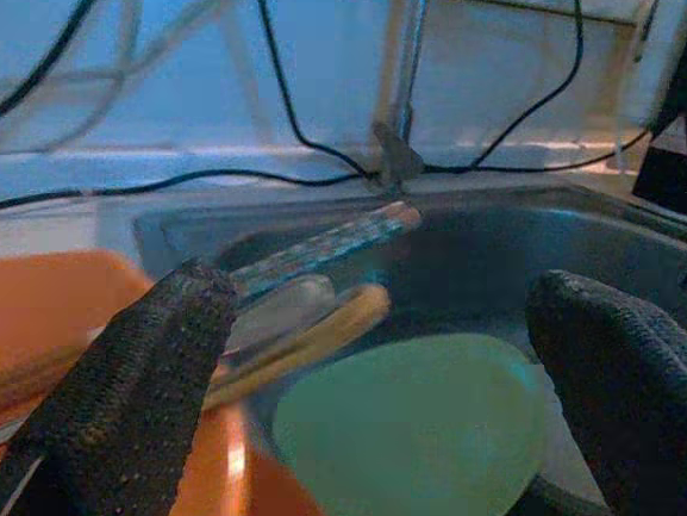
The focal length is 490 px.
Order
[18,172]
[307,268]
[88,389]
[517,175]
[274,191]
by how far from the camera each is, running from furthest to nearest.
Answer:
[517,175] > [274,191] > [18,172] > [307,268] > [88,389]

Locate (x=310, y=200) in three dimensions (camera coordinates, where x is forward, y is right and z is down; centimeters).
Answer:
(48.3, -3.4, -5.7)

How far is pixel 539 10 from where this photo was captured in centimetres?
56.1

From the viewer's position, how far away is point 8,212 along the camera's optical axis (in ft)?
1.236

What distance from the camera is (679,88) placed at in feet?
1.758

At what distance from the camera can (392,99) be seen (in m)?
0.517

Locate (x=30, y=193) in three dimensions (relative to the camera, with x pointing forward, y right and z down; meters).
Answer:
(0.398, -0.264, -0.054)

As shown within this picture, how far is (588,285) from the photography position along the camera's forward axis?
8.6 centimetres

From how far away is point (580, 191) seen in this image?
61.3 centimetres

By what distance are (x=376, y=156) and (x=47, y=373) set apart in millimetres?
424

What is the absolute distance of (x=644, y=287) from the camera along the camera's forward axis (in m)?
0.519

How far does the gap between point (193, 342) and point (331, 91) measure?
0.442 m

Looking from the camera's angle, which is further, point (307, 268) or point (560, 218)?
point (560, 218)

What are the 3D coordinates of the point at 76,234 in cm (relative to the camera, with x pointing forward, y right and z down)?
(36.2, -20.4, -1.8)

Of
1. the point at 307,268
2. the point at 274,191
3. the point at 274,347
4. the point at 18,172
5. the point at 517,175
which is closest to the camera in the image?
the point at 274,347

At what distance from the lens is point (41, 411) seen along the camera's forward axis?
0.197 ft

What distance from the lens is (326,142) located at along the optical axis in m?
0.507

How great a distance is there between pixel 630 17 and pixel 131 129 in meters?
0.624

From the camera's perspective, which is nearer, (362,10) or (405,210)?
(405,210)

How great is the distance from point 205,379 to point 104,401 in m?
0.026

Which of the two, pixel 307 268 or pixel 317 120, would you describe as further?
pixel 317 120

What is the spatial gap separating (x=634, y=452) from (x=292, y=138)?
455 millimetres

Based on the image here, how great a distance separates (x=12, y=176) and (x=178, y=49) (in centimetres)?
17.3
